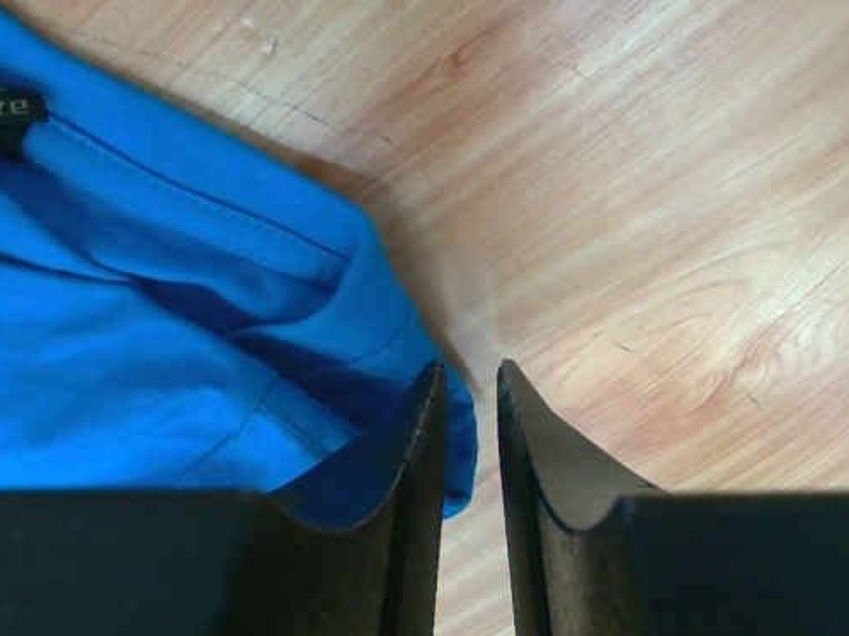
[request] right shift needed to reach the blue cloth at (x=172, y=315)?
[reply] No.
